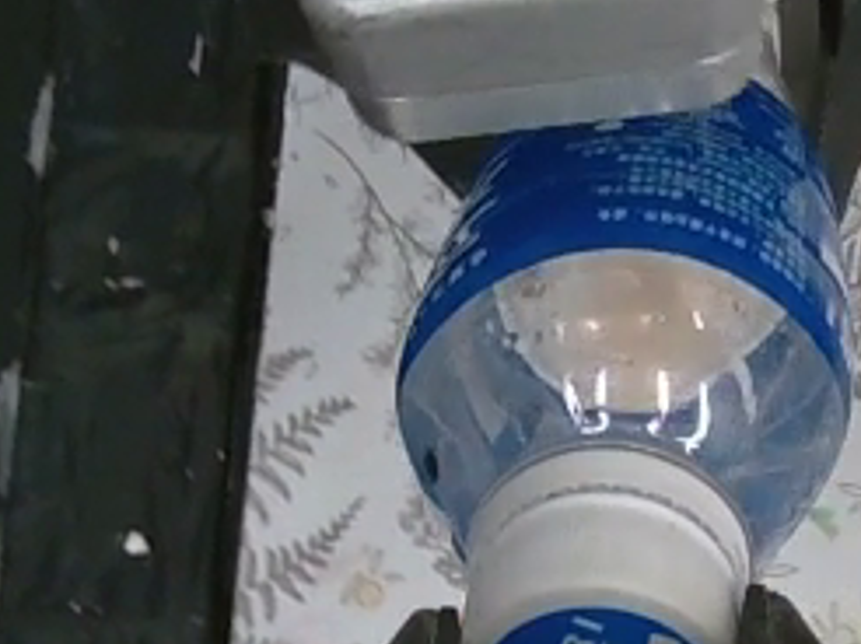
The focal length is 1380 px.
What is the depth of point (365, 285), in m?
0.410
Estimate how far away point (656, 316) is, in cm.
16.3
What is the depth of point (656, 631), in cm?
13.1
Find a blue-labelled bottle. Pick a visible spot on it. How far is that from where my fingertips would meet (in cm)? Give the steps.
Where the fingertips would meet: pixel (608, 630), depth ≈ 14.9 cm
Blue-labelled bottle: pixel (624, 358), depth ≈ 16.1 cm
Forward = object depth − fingertip depth = 16.1 − 14.9 = 1.2 cm
Right of the fingertips ≈ 0.2 cm
Down from the fingertips ≈ -3.0 cm
Straight-line distance = √(forward² + right² + down²) = √(1.2² + 0.2² + (-3.0)²) = 3.2 cm
